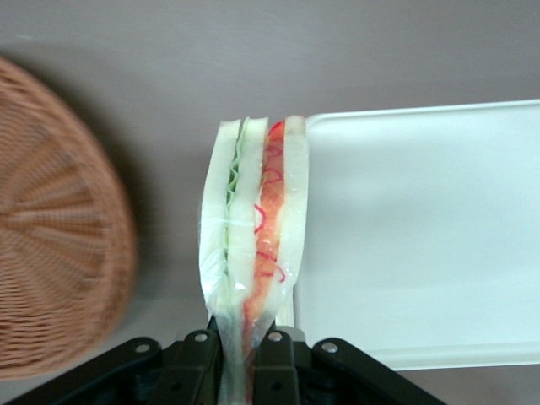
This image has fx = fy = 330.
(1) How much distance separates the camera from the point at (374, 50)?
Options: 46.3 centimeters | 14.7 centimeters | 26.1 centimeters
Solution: 26.1 centimeters
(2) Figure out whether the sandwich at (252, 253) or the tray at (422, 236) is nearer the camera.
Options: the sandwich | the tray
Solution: the sandwich
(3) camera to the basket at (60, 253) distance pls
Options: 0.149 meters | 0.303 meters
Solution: 0.303 meters
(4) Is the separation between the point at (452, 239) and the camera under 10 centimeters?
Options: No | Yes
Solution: No
